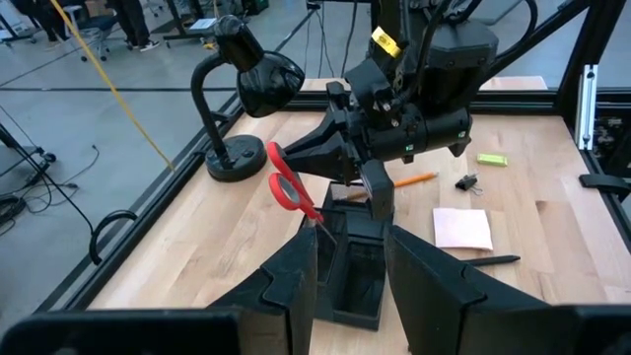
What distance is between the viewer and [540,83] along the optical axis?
72.9 centimetres

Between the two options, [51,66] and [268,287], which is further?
[51,66]

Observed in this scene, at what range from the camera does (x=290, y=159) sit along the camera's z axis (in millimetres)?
335

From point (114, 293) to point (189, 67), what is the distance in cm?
364.5

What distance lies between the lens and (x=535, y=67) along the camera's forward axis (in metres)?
2.396

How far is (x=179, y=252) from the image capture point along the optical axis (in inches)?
20.30

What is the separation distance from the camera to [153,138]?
256.1 centimetres

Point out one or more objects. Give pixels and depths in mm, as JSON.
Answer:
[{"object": "red-handled scissors", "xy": [286, 184], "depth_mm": 315}]

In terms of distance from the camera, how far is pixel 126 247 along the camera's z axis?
522 mm

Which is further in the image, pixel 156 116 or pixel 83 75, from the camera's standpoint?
pixel 83 75

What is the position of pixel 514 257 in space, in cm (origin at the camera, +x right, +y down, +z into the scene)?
(26.0, 10.2, 42.1)

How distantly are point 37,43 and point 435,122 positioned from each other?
690.6cm

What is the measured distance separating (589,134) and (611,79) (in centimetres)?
219.9

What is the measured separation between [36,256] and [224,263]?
6.293 ft

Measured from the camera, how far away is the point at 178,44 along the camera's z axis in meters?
4.309

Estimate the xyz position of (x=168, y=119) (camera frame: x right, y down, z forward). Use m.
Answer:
(-1.301, -0.529, 2.759)

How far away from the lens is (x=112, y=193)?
207.9cm

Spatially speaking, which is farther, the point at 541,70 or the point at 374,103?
the point at 541,70
